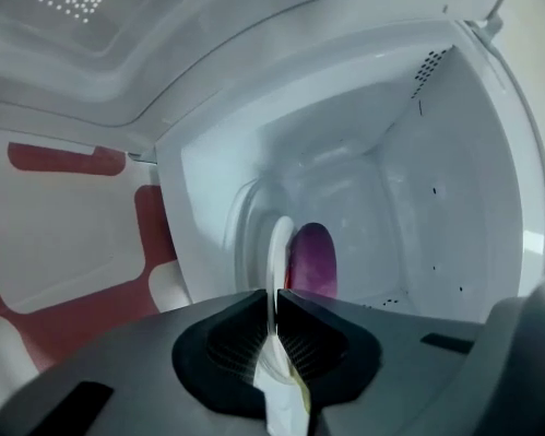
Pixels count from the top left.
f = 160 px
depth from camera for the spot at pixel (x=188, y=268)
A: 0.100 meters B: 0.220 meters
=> A
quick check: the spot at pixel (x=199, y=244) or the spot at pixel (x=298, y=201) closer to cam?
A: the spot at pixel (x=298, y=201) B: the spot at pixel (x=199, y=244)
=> B
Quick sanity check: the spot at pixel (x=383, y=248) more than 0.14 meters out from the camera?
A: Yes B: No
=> A
